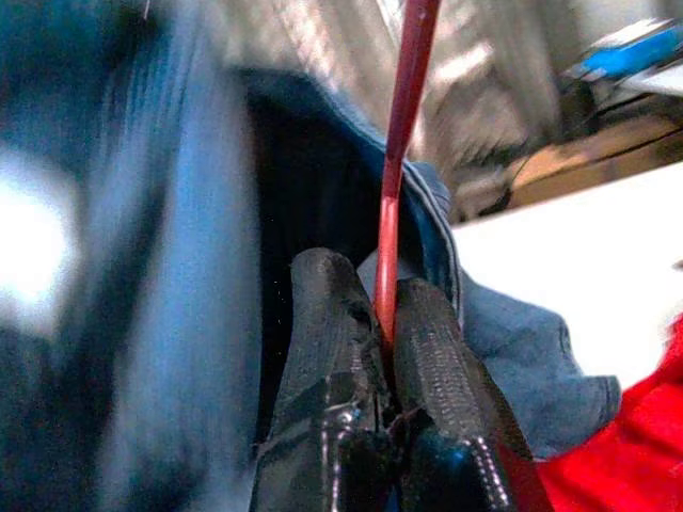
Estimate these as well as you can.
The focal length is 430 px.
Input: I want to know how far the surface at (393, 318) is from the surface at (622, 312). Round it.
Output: 36 cm.
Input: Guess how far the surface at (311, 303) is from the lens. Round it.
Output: 7 cm.
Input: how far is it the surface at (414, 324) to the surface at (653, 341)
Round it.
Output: 33 cm.
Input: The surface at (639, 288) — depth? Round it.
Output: 38 cm.
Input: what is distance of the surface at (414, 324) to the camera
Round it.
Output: 7 cm.
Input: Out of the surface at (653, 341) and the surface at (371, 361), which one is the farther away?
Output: The surface at (653, 341).
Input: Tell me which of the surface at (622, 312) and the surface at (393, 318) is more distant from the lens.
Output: The surface at (622, 312).
